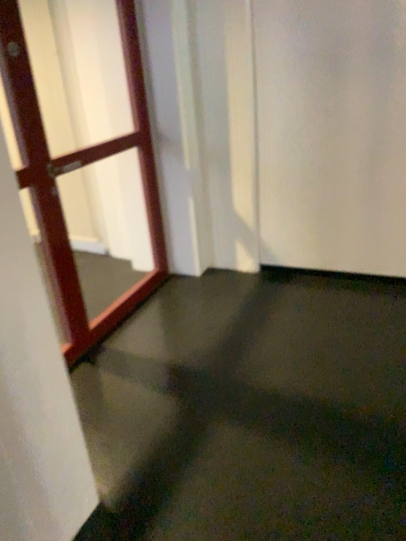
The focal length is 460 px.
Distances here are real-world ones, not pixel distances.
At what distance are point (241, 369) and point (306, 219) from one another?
121cm

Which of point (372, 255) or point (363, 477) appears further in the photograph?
point (372, 255)

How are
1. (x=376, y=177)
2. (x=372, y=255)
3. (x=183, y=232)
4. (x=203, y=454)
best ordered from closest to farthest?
(x=203, y=454) → (x=376, y=177) → (x=372, y=255) → (x=183, y=232)

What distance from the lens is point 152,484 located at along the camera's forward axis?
70.4 inches

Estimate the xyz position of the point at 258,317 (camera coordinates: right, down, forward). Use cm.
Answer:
(35, 33, 289)

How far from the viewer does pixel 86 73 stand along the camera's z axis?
3.22 m

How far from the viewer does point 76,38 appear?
315 cm

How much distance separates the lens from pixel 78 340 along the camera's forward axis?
2.57m

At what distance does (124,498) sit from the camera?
1.73 m

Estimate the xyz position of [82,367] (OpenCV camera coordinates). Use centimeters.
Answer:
(-66, 57, 251)

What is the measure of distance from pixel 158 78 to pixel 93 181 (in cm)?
109

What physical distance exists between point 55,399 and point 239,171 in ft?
6.93

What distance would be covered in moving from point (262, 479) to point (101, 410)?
84 centimetres

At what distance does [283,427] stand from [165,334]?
1.02 metres

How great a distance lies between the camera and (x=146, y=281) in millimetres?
3289

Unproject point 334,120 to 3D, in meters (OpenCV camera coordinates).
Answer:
(0.80, -0.87, 2.77)

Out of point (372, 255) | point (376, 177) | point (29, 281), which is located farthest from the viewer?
point (372, 255)

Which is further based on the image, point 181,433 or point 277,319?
point 277,319

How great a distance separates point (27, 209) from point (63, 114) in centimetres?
163

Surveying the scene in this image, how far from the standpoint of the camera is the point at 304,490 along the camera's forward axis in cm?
171

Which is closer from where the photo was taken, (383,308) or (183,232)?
(383,308)

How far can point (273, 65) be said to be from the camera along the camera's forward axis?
109 inches

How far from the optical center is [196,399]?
2.23m
